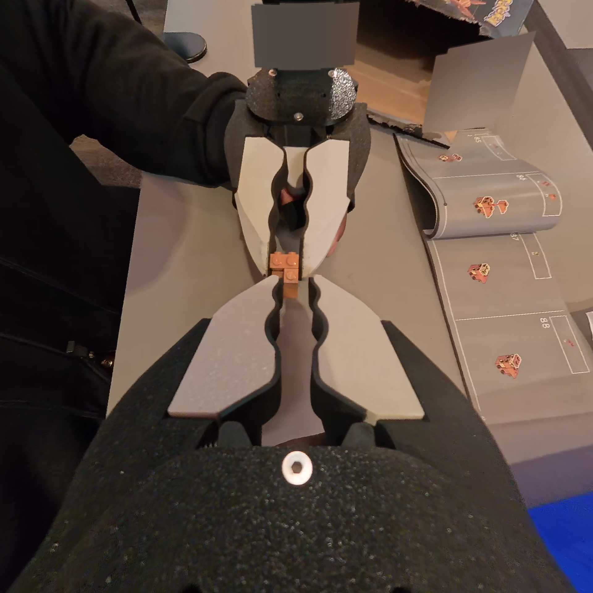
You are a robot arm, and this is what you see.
Operator: Pick the nearer of the spot at pixel <40, 459> and the grey worktop at pixel <192, 256>. Tell me briefly.
Robot: Looks like the spot at pixel <40, 459>.
Operator: Pick the nearer of the spot at pixel <325, 202> and the open booklet at pixel <497, 289>. Tell me briefly.
Robot: Looks like the spot at pixel <325, 202>.
Operator: Pick the nearer of the spot at pixel <268, 286> and the spot at pixel <214, 172>. Tell me briefly.
Robot: Looks like the spot at pixel <268, 286>.
